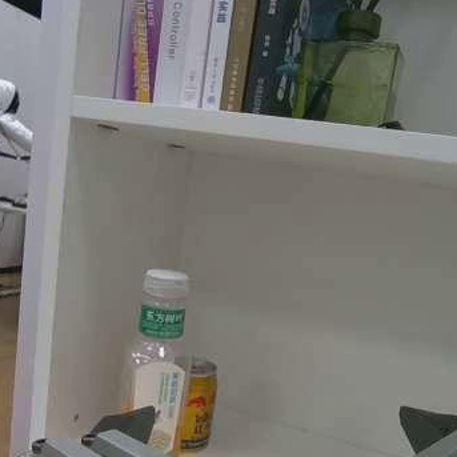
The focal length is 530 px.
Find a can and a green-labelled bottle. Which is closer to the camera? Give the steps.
Can: at (197, 401), depth ≈ 56.1 cm
Green-labelled bottle: at (157, 371), depth ≈ 47.1 cm
Depths: 47.1 < 56.1
Closer: green-labelled bottle
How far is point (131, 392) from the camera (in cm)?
47.6
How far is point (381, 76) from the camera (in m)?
0.472
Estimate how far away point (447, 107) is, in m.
0.575
